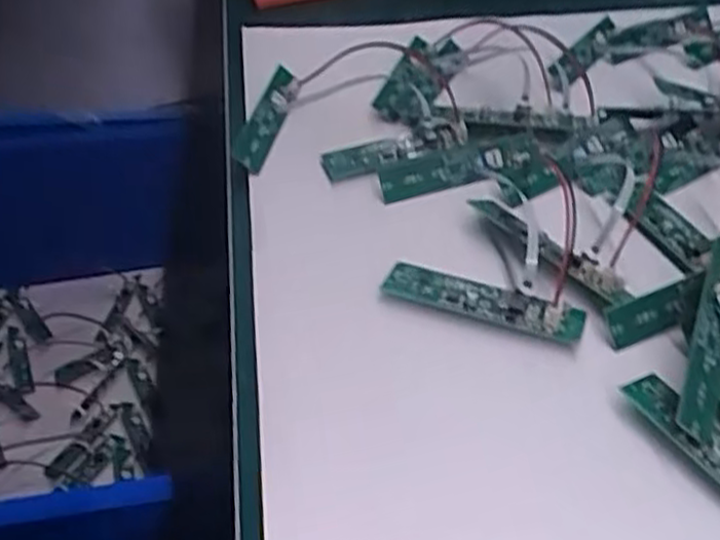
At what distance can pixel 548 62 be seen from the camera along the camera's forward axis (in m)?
0.446

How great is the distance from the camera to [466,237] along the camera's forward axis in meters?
0.362

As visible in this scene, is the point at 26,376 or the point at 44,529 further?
the point at 26,376

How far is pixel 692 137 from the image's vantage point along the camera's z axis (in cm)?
40.1

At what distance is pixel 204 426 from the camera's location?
29.12 inches

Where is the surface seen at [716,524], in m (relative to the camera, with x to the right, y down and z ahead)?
(0.117, 0.083, 0.251)

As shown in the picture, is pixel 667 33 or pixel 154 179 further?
pixel 154 179

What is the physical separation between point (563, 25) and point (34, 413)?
1.891 ft

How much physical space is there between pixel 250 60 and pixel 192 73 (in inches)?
13.91

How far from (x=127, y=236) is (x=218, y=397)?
329mm

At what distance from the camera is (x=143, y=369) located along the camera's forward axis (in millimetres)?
768

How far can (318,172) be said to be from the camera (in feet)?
1.286

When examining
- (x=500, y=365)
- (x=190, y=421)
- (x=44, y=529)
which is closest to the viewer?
(x=500, y=365)

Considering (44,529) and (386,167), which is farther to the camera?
(44,529)

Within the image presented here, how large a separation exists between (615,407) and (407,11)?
0.364m

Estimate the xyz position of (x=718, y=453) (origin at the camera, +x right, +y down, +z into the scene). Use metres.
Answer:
(0.119, 0.061, 0.255)

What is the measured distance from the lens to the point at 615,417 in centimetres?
28.2

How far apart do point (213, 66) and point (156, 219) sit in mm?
217

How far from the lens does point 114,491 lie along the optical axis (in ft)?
1.508

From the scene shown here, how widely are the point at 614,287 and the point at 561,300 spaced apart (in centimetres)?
3.0

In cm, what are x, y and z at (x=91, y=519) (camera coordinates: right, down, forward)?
(-15.5, 14.5, 45.7)

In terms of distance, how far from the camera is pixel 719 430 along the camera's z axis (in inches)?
10.41

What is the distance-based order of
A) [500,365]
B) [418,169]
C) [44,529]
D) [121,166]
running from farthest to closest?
[121,166] → [44,529] → [418,169] → [500,365]
